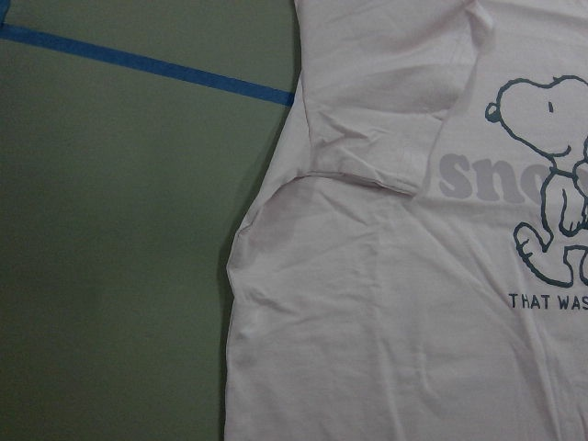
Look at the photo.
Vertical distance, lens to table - 0.273 m.
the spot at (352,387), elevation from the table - 0.000 m.
